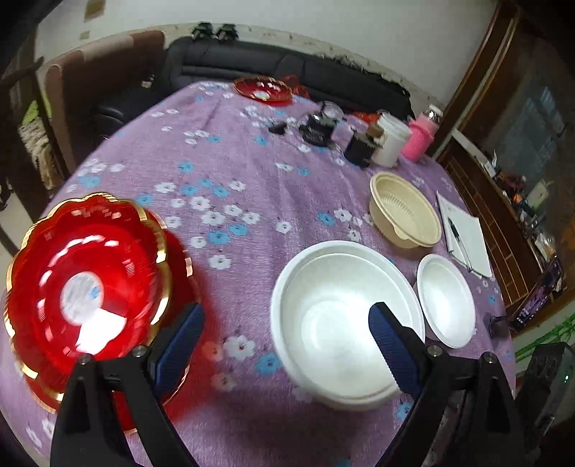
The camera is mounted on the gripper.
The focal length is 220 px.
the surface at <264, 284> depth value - 21.8 cm
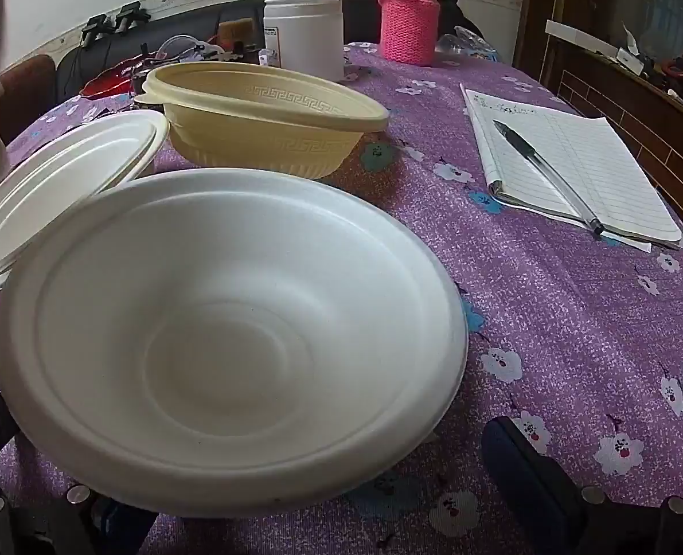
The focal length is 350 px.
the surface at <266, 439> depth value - 9.8 cm
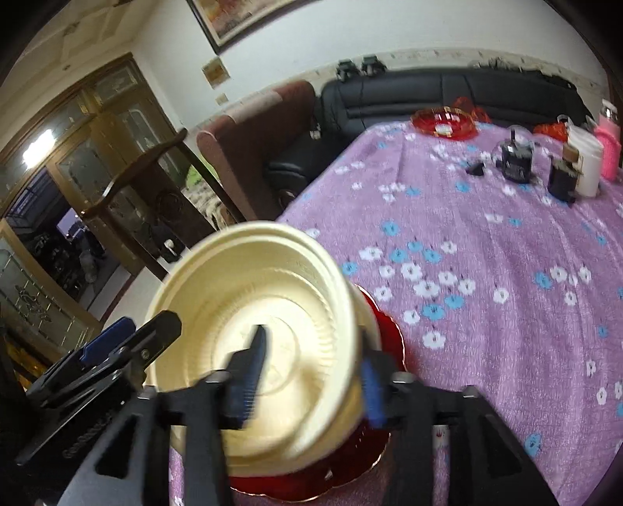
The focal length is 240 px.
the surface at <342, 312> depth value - 9.6 cm
